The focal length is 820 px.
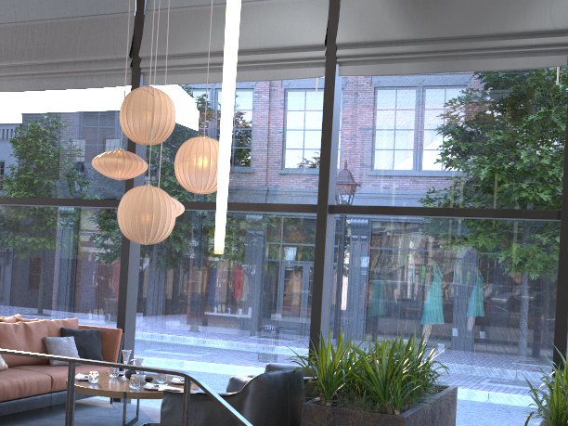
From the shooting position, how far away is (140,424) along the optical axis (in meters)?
7.04

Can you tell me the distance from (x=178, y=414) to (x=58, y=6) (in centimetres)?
517

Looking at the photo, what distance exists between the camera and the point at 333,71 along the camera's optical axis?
753cm

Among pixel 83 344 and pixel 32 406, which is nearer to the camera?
pixel 32 406

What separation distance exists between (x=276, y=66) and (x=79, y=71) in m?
2.23

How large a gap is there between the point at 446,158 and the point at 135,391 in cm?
333

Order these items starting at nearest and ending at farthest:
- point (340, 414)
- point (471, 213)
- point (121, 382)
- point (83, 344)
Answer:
point (340, 414) → point (121, 382) → point (471, 213) → point (83, 344)

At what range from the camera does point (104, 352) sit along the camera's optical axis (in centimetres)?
801

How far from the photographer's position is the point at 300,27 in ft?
25.2

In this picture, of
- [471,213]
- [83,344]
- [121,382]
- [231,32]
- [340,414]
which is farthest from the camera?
[83,344]

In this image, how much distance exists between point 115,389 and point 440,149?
345 cm

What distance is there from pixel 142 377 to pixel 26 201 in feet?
10.2

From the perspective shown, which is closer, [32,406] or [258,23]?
[32,406]

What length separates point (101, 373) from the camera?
704 cm

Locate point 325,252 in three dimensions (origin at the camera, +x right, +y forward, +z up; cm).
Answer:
(37, 742, -36)

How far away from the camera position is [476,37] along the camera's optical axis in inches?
279

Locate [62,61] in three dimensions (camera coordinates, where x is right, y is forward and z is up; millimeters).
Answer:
(-2321, 8633, 1582)

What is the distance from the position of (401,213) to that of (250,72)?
2.00 metres

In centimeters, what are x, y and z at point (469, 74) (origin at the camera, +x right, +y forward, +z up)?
(159, 727, 119)

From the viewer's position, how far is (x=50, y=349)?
7538 millimetres

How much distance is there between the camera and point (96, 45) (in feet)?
27.9

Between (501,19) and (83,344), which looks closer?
(501,19)

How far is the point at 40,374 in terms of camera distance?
7006mm
